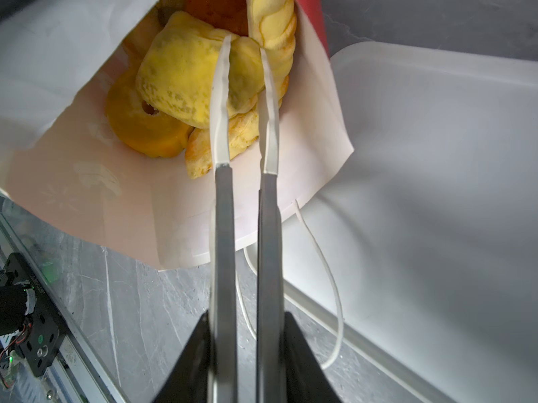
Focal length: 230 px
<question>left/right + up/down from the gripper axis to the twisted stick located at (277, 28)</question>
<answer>2 cm to the right, then 11 cm up.</answer>
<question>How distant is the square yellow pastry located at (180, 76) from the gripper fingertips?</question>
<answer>15 cm.</answer>
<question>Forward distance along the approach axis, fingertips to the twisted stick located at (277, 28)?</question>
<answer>9 cm.</answer>
